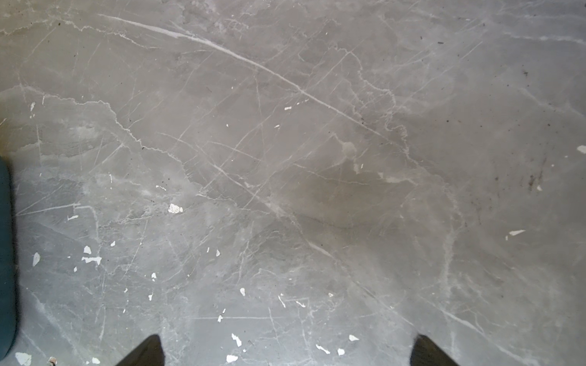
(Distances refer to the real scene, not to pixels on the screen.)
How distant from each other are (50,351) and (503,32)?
46.8cm

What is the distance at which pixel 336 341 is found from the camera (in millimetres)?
185

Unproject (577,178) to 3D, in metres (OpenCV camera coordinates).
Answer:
(0.188, -0.002, 0.181)

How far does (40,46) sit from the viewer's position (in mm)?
316

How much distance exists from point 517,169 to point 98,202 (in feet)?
1.178

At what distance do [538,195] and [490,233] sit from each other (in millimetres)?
40

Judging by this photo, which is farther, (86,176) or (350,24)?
(86,176)

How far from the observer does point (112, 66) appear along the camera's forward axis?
0.285 meters

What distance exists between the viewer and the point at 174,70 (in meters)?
0.266

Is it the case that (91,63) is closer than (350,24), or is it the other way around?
(350,24)

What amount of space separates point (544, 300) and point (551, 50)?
165 millimetres

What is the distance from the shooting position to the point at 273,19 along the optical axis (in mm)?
254

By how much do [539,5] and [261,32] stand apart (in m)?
0.217

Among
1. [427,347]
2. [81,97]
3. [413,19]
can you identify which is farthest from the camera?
[81,97]

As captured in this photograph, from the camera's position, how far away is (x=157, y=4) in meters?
0.290

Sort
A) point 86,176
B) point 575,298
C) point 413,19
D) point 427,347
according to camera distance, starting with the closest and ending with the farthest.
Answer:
point 427,347 → point 575,298 → point 413,19 → point 86,176

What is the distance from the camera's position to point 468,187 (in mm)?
192

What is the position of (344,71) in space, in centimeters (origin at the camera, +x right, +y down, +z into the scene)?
(4.3, -8.7, 22.8)

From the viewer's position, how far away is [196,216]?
227 mm

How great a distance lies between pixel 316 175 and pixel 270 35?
0.440 ft

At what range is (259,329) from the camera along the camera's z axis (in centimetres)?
19.6

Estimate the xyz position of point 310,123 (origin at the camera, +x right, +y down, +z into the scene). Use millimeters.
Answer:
(15, -46, 224)

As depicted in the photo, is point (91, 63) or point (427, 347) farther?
point (91, 63)
